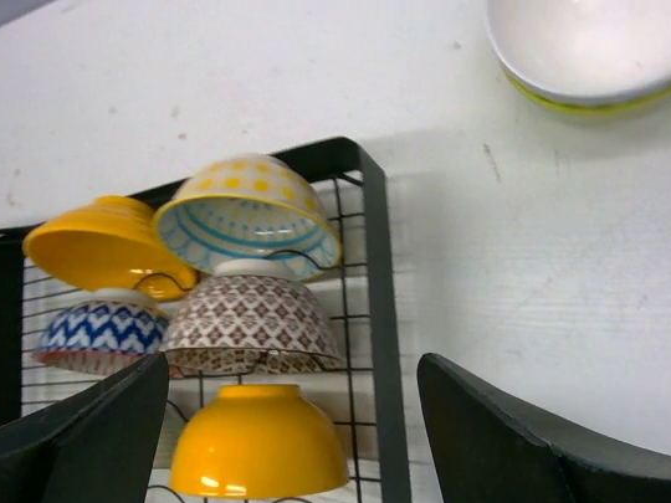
camera depth of the yellow bowl at (260, 444) - 26.2 cm
length estimate for the yellow bowl at (260, 444) - 9.5 cm
the small brown patterned bowl at (250, 319) depth from viewpoint - 26.3 cm
measured distance the small brown patterned bowl at (250, 319) to the yellow bowl at (260, 444) - 6.7 cm
the small brown patterned bowl at (250, 319) physical width - 8.7 cm
